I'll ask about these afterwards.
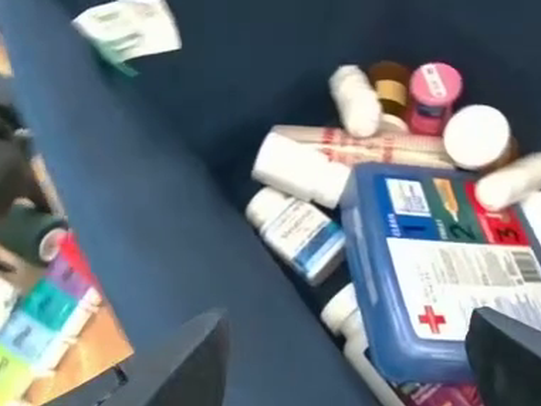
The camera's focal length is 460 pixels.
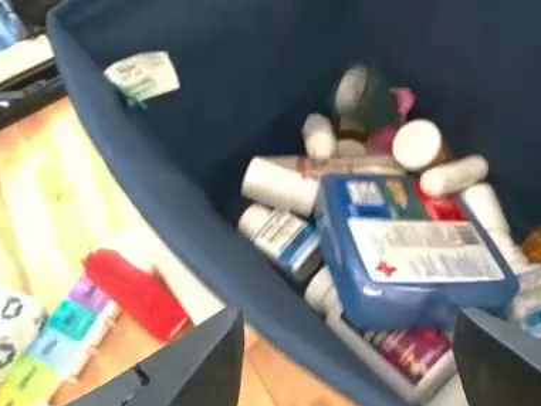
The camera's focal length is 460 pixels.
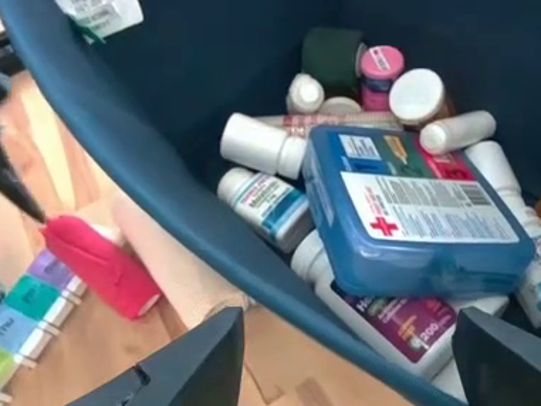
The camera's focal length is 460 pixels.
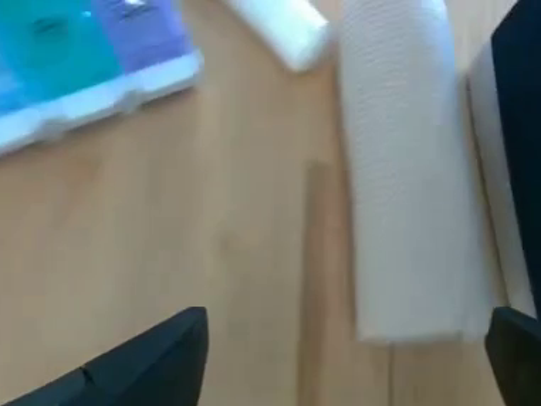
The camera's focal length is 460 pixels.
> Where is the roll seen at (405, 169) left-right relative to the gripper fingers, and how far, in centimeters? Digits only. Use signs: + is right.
2.5
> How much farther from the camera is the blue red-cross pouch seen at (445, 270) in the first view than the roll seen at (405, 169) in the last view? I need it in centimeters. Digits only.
10.3
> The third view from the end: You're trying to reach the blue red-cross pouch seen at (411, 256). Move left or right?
right
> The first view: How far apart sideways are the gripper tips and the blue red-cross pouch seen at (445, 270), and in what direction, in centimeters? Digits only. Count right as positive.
7.0
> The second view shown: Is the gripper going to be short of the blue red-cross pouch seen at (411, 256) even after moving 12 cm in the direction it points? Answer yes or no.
yes
